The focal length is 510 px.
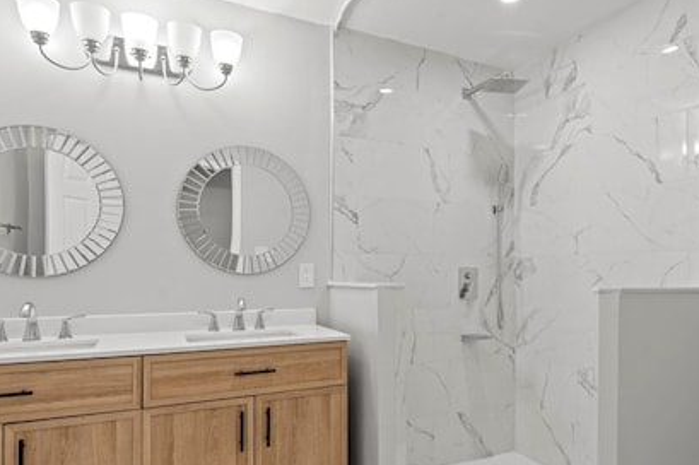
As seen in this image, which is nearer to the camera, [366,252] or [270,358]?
[270,358]

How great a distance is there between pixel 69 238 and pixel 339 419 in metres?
1.31

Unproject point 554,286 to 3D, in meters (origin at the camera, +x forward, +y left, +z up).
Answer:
(2.69, -1.14, -0.30)

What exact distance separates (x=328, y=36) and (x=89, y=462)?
2132 mm

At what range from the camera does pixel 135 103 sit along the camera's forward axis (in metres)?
2.33

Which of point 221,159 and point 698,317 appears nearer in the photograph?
point 698,317

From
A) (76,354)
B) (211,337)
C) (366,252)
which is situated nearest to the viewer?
(76,354)

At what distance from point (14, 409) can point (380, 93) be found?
2.07 metres

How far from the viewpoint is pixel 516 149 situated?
3018 millimetres

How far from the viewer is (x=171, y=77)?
7.86ft

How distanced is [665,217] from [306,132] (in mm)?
1738

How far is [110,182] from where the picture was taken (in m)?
2.26

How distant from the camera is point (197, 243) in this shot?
237cm

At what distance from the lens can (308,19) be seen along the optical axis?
8.66 ft

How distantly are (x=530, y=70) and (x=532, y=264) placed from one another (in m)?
1.13

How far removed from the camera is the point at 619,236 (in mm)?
2348

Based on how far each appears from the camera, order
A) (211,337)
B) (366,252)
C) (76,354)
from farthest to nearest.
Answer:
(366,252), (211,337), (76,354)

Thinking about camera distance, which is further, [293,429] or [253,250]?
[253,250]

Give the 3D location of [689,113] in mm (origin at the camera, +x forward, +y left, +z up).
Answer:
(2057, -1448, 506)

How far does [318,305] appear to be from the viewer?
8.44 ft

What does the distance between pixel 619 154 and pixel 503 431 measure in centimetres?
167

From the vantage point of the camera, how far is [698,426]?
5.81ft

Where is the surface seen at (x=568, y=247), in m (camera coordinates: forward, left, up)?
(2.62, -1.18, -0.08)
